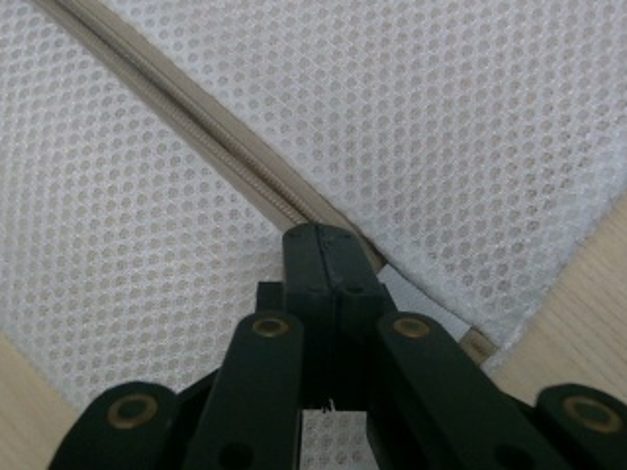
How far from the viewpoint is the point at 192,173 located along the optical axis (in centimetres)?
11.4

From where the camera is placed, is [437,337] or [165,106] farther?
[165,106]

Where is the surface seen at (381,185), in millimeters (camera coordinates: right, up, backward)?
(17, 13, -108)

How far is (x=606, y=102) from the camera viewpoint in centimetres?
11.2

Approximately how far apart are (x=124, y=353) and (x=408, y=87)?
100 mm

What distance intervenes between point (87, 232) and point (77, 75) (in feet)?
0.15

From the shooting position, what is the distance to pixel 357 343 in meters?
0.07

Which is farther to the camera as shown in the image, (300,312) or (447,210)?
(447,210)

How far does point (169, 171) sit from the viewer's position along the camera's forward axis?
114 mm

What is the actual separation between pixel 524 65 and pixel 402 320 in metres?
0.08

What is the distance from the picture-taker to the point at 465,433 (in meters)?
0.05

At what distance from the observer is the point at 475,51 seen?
114mm

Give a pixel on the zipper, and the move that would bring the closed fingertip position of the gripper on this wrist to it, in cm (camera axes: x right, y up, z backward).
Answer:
(187, 108), offset (-3.5, 4.2, -0.3)

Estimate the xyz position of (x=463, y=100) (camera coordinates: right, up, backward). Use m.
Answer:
(0.039, 0.035, -0.114)

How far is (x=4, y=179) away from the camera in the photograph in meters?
0.11

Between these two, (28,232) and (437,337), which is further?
(28,232)

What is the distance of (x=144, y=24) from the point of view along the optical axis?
0.382 ft

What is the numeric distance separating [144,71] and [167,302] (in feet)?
0.21
